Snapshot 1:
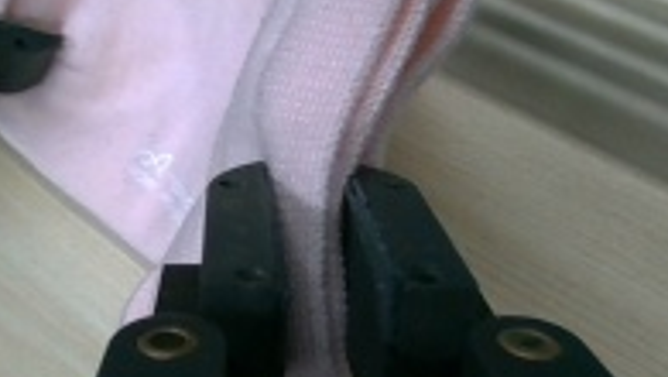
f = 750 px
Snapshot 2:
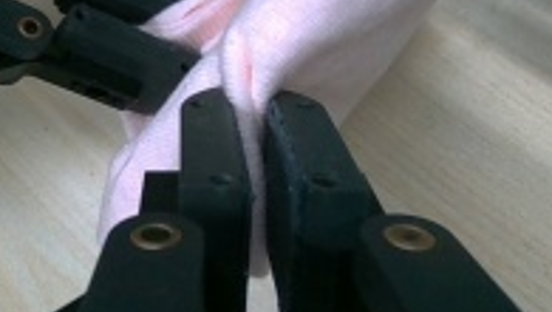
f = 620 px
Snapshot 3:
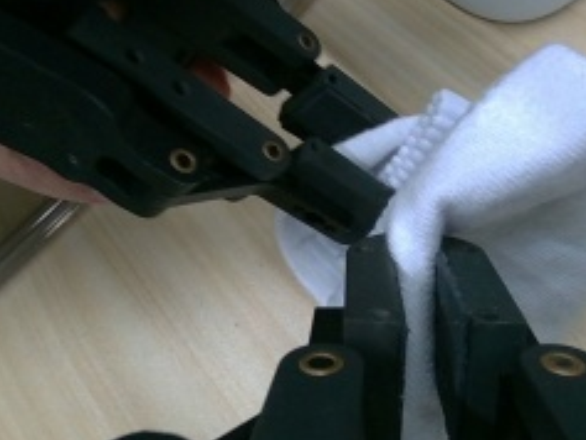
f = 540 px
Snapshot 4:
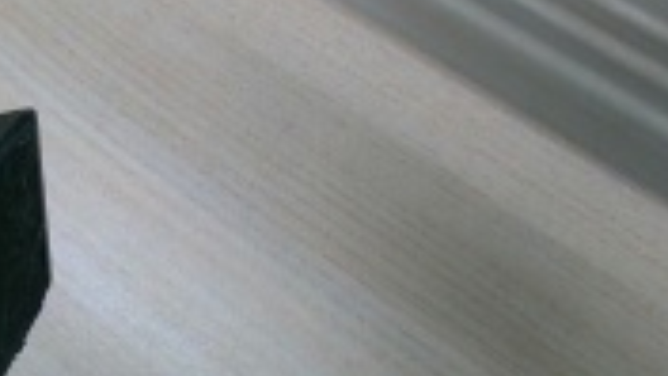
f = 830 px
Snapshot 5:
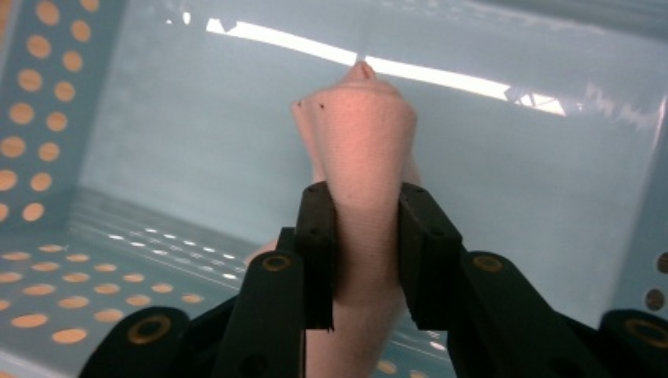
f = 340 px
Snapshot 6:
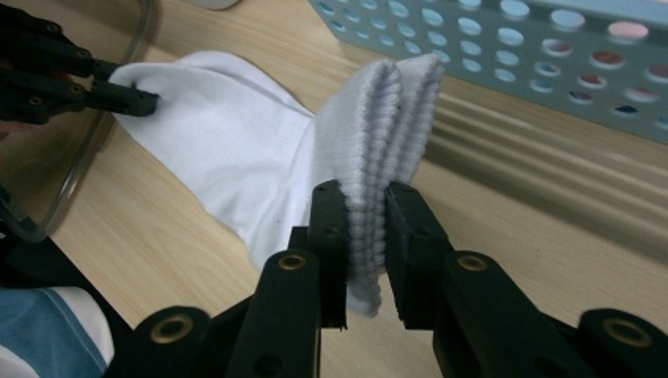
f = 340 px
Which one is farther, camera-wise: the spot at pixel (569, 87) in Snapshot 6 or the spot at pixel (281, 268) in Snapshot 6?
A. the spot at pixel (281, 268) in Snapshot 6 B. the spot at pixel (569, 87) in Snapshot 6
B

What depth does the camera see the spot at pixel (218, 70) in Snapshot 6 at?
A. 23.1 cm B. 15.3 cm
A

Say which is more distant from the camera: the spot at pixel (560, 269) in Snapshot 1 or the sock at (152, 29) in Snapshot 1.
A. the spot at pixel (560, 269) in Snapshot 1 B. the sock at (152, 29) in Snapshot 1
B

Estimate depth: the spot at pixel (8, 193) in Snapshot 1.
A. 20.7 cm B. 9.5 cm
A

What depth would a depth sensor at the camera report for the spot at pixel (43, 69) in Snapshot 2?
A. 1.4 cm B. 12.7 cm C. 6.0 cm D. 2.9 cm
B

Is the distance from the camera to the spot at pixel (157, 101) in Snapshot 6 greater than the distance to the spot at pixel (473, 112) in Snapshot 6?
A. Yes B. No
A

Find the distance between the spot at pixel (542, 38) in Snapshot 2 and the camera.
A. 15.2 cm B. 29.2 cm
A

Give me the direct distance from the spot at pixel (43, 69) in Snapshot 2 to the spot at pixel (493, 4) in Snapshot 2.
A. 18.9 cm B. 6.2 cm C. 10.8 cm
C

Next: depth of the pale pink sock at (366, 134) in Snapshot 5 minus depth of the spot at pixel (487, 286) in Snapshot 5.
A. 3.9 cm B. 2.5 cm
B

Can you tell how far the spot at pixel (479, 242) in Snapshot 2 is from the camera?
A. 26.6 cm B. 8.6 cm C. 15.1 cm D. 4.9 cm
C

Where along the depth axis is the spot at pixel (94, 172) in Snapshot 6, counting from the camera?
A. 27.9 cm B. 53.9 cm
A

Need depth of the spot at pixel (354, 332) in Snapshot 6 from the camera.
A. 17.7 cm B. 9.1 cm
A

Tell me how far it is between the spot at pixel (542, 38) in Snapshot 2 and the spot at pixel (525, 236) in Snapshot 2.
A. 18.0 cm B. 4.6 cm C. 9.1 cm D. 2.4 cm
B

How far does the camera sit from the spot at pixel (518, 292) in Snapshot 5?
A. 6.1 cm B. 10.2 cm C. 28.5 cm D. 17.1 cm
A

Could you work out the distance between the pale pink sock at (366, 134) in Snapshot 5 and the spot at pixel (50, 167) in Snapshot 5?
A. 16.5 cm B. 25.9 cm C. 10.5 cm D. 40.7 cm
A

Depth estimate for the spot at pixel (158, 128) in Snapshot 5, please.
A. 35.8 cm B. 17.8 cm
B

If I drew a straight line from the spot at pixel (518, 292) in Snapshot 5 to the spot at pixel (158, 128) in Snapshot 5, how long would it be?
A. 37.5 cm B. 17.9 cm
B

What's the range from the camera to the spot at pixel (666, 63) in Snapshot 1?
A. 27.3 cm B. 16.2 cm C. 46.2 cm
B

